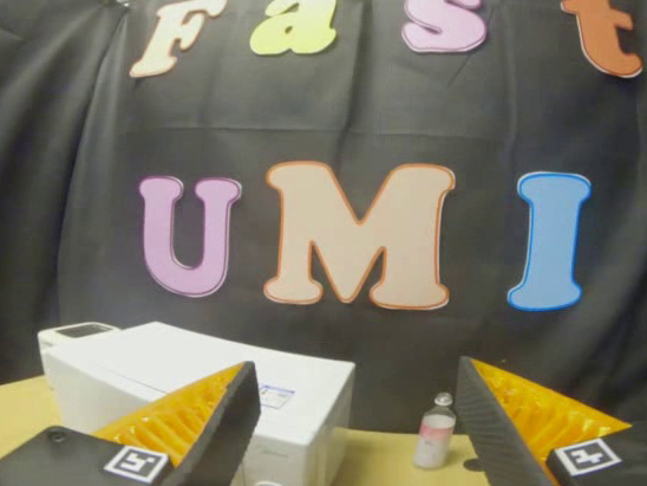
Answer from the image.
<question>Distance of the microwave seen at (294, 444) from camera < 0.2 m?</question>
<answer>no</answer>
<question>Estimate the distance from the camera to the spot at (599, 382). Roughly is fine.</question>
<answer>approximately 0.63 m</answer>
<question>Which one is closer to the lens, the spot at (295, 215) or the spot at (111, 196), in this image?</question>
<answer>the spot at (295, 215)</answer>
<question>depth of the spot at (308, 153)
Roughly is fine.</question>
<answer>approximately 0.74 m</answer>
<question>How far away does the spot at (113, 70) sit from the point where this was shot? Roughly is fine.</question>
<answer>approximately 0.90 m</answer>
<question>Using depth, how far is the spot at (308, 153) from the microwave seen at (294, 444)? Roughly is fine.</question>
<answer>approximately 0.59 m</answer>
